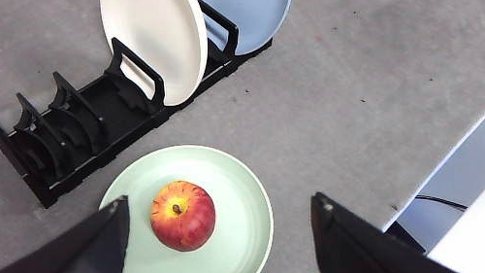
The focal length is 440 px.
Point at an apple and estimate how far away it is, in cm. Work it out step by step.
Location: (181, 207)
Edge pixels: (182, 181), (182, 251)
Apparent size = 251 − 181 = 70 px
Real size ≈ 7.4 cm
Distance = focal length × real size / apparent size = 440 × 7.4 / 70 = 46.5 cm
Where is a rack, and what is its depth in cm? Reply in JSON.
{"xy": [84, 138], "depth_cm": 56.9}
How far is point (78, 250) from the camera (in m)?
0.096
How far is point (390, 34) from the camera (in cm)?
70.0
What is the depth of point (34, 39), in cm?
69.8
